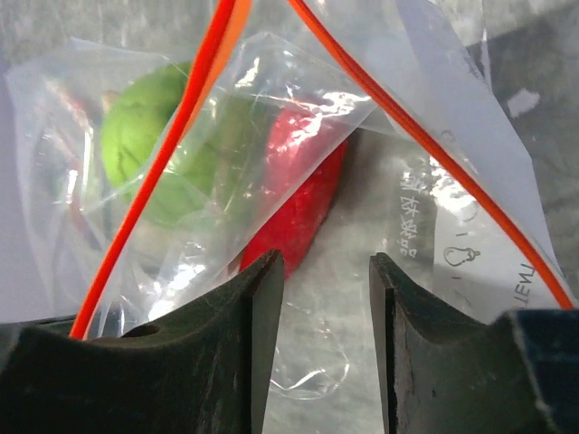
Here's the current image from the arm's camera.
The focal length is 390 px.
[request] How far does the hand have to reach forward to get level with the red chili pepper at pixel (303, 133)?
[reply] About 1.5 in
